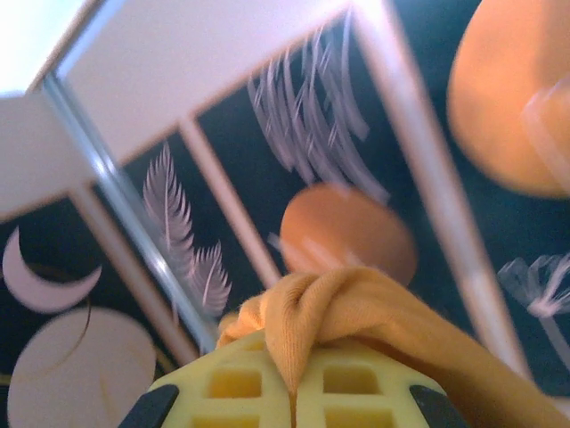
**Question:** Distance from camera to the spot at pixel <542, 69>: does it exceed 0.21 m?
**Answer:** yes

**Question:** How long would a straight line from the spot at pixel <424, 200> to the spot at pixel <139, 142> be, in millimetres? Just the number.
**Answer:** 551

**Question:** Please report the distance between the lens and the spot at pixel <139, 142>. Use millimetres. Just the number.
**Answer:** 707

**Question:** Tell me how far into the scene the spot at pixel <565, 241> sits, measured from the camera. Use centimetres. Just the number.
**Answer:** 41.6

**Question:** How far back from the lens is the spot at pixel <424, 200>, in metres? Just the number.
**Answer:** 0.475

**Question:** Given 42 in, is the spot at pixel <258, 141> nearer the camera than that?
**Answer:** yes

